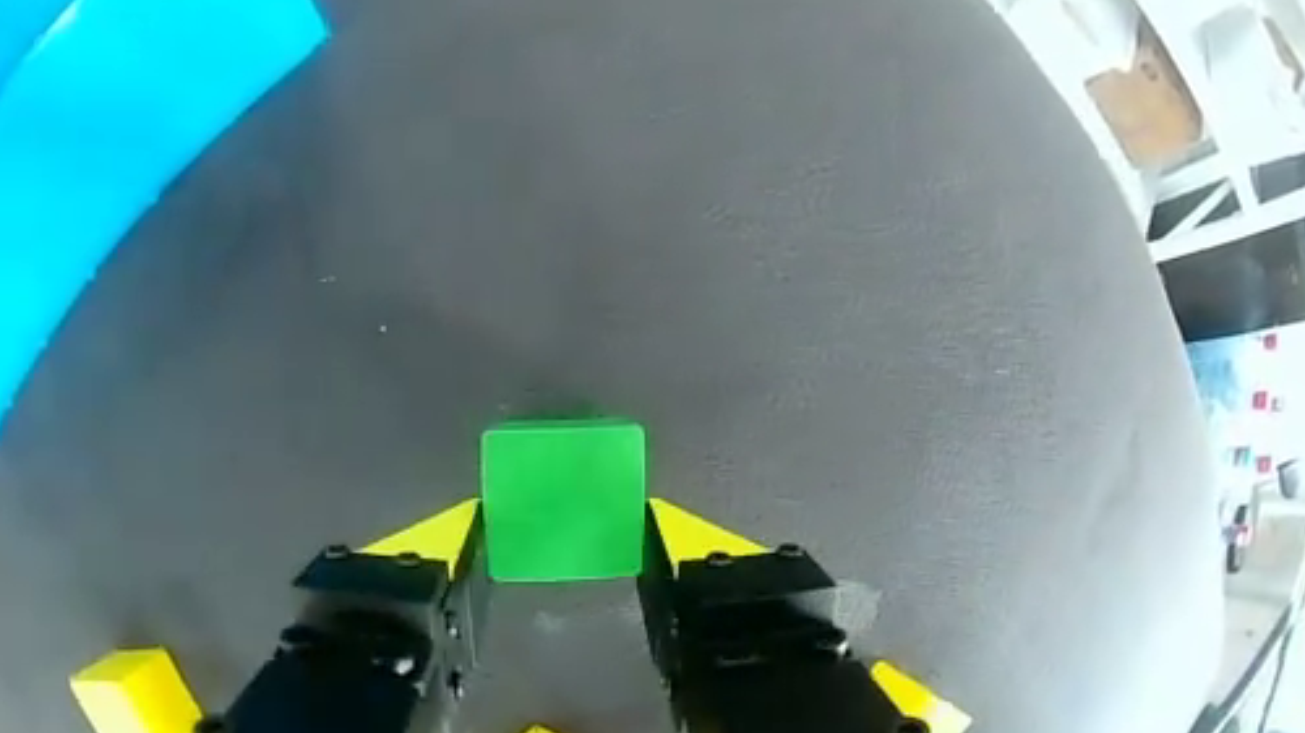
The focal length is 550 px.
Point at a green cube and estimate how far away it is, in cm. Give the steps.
Position in the image: (562, 499)
Edge pixels: (478, 502), (645, 502)
Size in pixels = 645 − 478 = 167 px
Actual size ≈ 3.0 cm
Depth = focal length × actual size / size in pixels = 550 × 3.0 / 167 = 9.9 cm
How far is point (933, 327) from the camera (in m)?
0.138
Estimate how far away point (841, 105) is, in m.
0.144
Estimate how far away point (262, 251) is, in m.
0.128
